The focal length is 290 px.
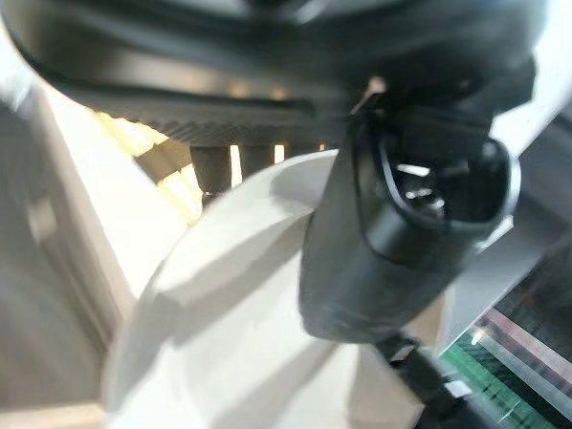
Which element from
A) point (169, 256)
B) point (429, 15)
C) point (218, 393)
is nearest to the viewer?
point (429, 15)

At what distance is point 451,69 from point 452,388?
0.474ft

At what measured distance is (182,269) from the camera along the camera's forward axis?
0.093 meters

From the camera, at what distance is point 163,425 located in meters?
0.110

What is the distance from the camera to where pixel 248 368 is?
13.5cm

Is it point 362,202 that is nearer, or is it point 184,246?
point 362,202

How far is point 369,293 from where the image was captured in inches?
2.65

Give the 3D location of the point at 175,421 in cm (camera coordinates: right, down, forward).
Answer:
(-4.4, 8.3, 11.5)

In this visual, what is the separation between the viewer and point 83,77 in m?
0.055

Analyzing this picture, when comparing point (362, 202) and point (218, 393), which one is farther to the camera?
point (218, 393)

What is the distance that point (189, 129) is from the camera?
0.072 m

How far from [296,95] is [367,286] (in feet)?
0.144

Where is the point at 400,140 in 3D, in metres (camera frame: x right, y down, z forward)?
(0.022, -0.014, 0.055)

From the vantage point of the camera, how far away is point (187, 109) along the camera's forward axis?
0.062 m

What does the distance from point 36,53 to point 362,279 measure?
74 mm

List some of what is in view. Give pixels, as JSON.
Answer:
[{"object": "plate", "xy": [226, 357]}]

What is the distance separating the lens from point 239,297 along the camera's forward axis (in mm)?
122
